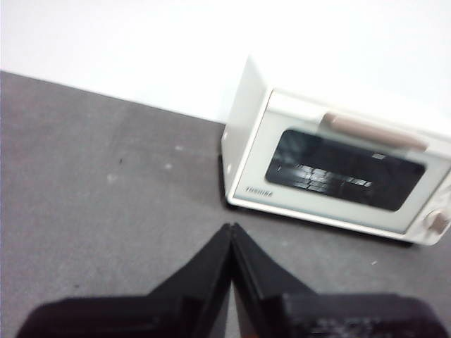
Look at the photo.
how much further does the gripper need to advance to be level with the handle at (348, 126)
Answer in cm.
About 27 cm.
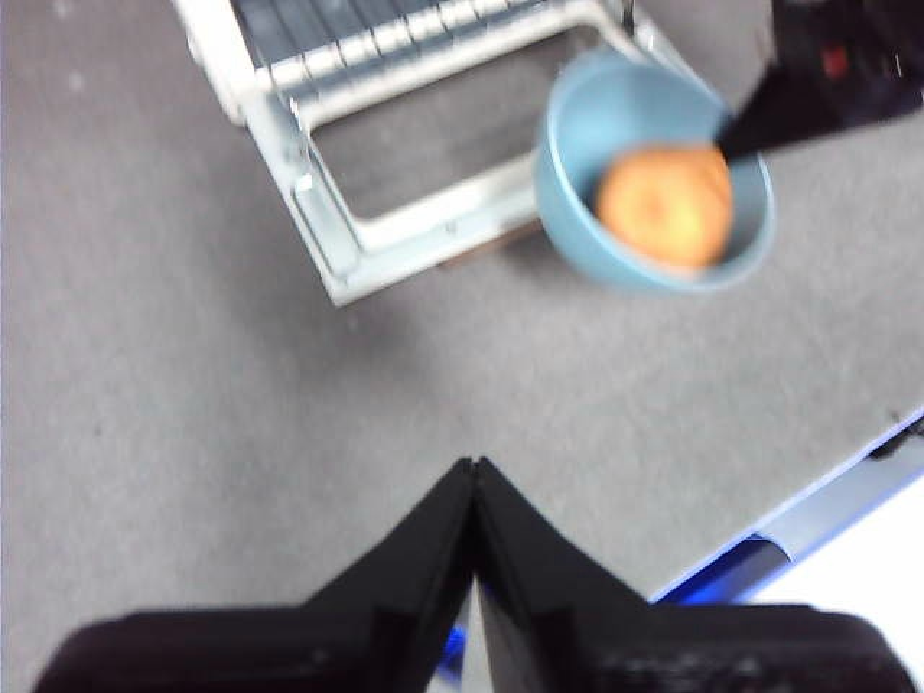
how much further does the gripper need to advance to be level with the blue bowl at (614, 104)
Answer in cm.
About 29 cm.
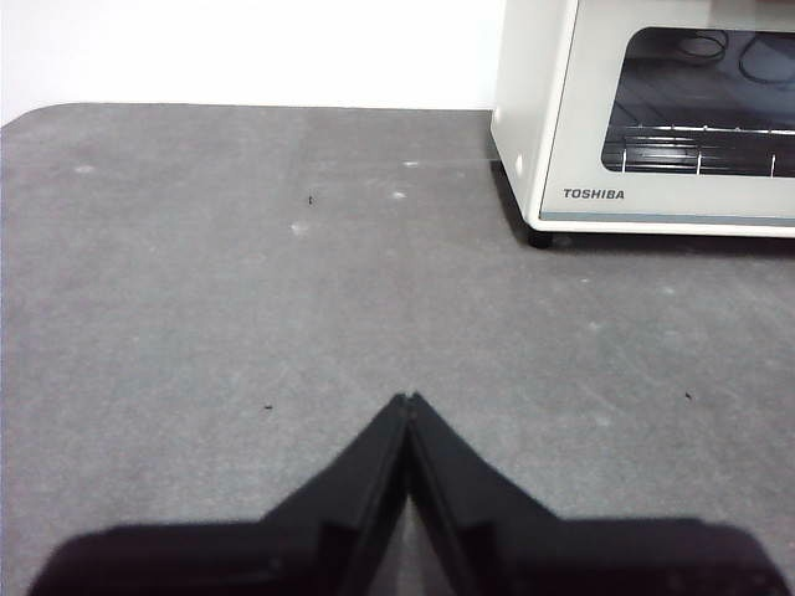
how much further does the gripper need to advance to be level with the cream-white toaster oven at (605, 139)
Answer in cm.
About 27 cm.
